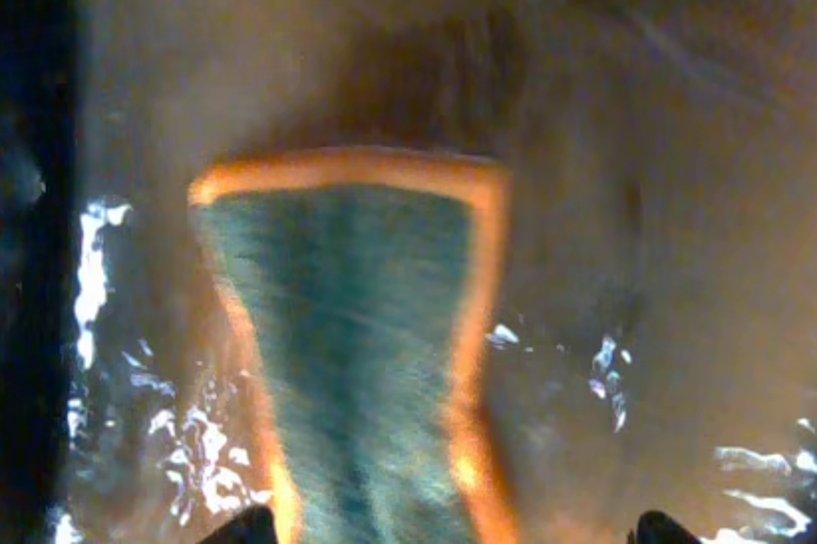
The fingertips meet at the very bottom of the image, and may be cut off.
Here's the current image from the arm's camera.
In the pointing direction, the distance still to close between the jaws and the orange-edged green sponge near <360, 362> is 31 millimeters.
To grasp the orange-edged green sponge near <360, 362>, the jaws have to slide left.
